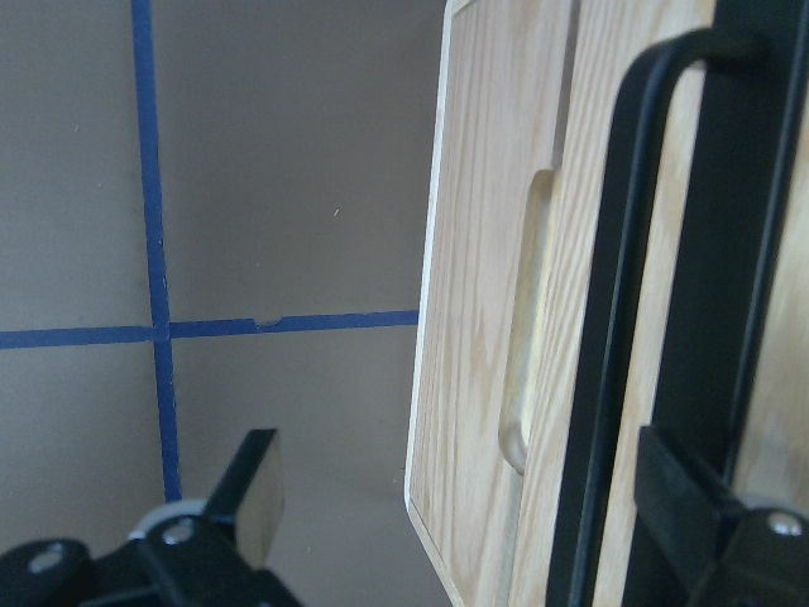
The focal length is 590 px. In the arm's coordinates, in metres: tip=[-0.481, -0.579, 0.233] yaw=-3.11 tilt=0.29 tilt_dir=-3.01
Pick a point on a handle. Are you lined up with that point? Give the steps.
Handle: at (647, 87)
Going straight down, the gripper lands at: (337, 301)
Error right in the picture ≈ 0.034 m
Error up in the picture ≈ 0.088 m
Picture right, in the arm's axes = (cos(yaw), sin(yaw)) = (cos(-3.11), sin(-3.11)) = (-1.000, -0.032)
Picture up, in the arm's axes = (-sin(yaw), cos(yaw)) = (0.032, -1.000)
Move = error right × picture right + error up × picture up = 0.034 × (-1.000, -0.032) + 0.088 × (0.032, -1.000) = (-0.031, -0.089) m
New position = tip + move = (-0.481, -0.579) + (-0.031, -0.089) = (-0.512, -0.668) m
Distance to move = √((-0.031)² + (-0.089)²) = 0.094 m
Lined up (within 0.02 m)? 0.094 ≥ 0.02, so no
